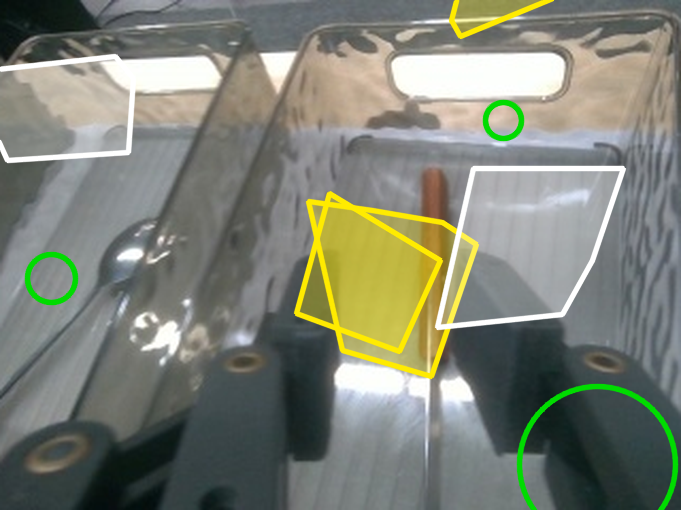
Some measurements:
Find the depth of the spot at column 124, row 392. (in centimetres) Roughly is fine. approx. 17 centimeters
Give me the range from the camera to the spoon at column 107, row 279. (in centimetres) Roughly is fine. approx. 27 centimeters
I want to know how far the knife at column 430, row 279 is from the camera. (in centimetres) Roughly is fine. approx. 22 centimeters
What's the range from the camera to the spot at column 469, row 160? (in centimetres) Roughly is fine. approx. 25 centimeters
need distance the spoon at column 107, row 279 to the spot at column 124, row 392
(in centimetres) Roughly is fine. approx. 12 centimeters
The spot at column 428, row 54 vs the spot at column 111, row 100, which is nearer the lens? the spot at column 428, row 54
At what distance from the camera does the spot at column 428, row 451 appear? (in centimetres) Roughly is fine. approx. 19 centimeters
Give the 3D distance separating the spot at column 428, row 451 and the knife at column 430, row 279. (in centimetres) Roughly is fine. approx. 8 centimeters
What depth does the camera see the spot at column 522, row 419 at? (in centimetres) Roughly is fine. approx. 7 centimeters
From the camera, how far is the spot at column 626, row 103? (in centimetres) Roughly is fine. approx. 21 centimeters
